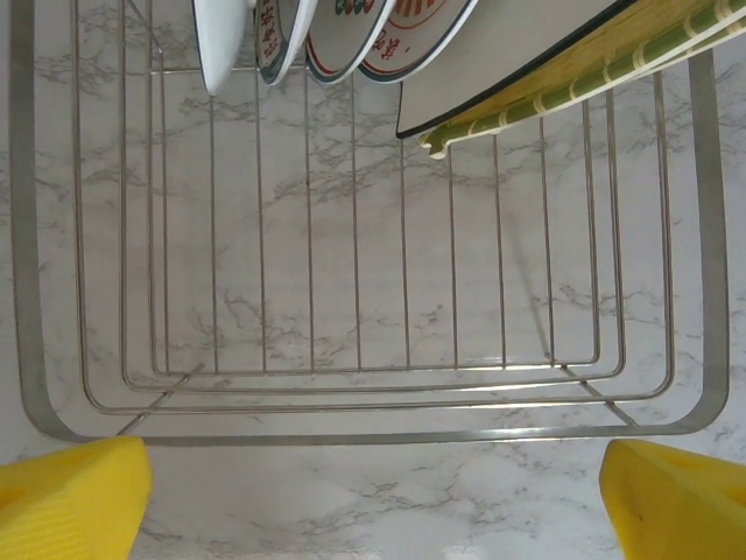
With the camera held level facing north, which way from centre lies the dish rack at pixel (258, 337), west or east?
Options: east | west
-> west
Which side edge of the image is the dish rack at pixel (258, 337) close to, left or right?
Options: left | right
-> left
